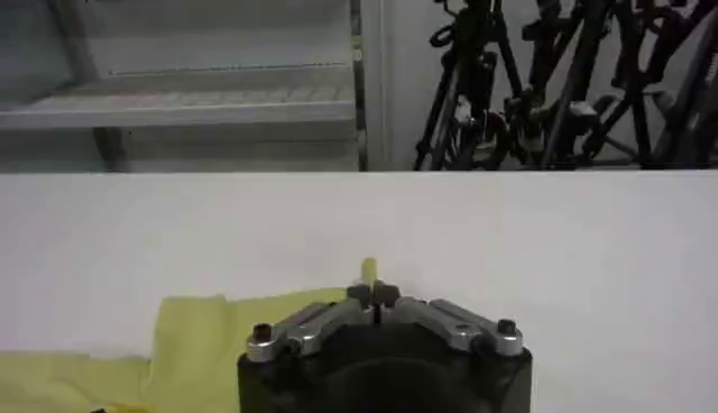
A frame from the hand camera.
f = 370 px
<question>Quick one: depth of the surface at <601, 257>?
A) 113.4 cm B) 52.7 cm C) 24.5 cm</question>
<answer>C)</answer>
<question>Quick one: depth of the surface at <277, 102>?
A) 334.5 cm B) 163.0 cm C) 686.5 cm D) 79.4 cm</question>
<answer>D)</answer>
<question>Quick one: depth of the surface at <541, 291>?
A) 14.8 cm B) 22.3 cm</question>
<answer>B)</answer>
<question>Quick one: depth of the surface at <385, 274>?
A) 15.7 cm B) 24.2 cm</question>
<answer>B)</answer>
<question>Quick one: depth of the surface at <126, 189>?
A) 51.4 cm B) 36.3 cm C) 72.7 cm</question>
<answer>B)</answer>
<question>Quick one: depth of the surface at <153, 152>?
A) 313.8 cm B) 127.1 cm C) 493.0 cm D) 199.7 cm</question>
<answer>B)</answer>
